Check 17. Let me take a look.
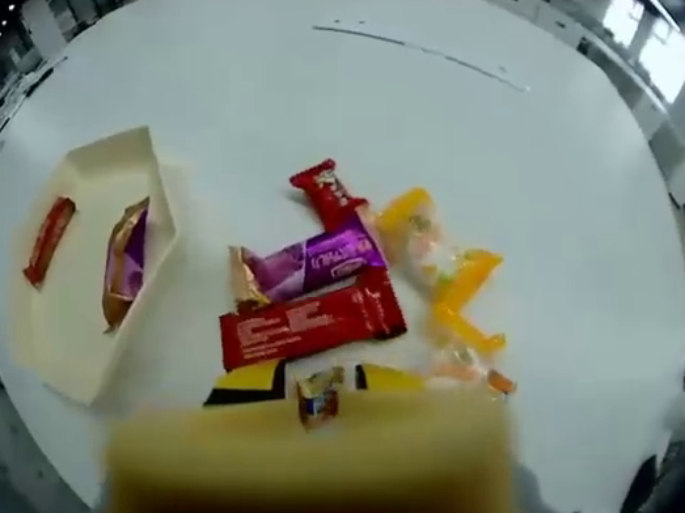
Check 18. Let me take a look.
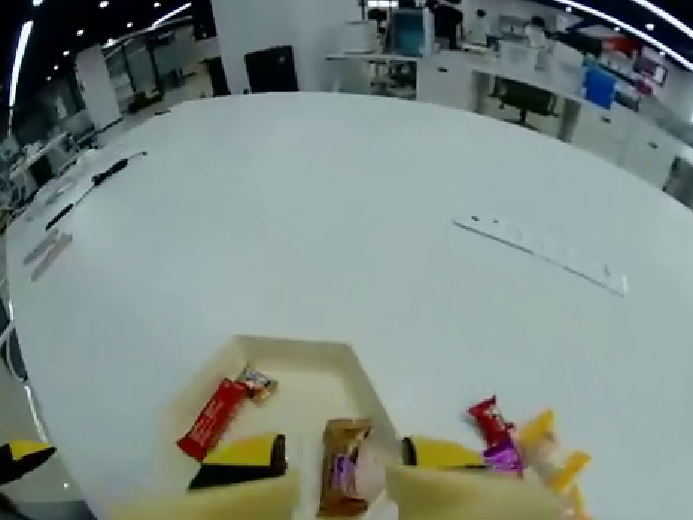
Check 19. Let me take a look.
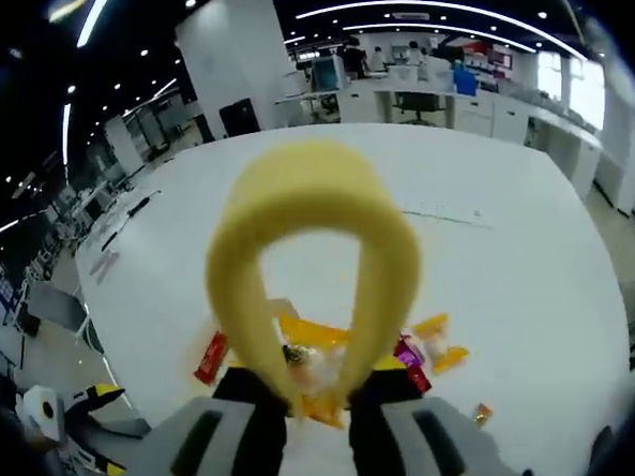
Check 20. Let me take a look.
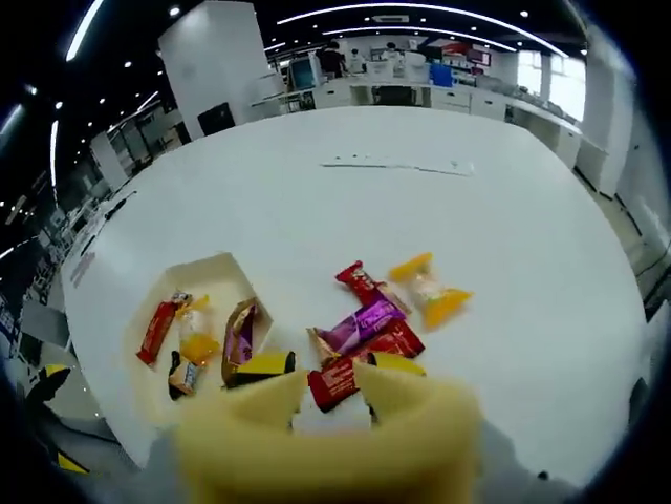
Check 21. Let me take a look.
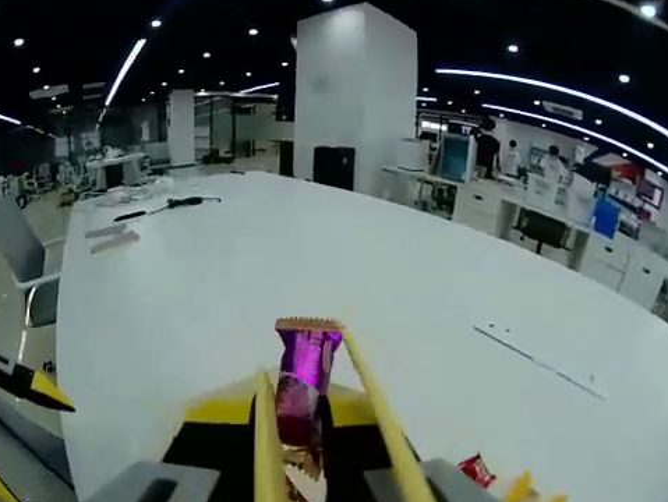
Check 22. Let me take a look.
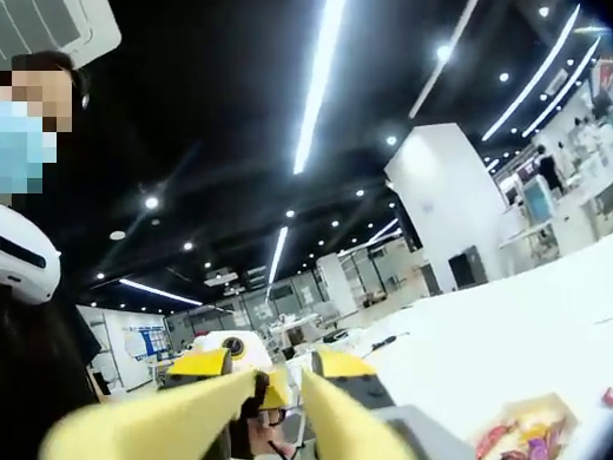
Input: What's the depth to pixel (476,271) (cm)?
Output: The depth is 227.3 cm.
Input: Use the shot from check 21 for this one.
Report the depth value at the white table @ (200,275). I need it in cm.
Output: 51.1 cm.
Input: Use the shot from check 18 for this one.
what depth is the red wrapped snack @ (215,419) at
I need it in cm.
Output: Depth: 23.1 cm.
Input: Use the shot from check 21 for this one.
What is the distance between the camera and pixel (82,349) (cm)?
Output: Pixel (82,349) sits about 27.8 cm away.
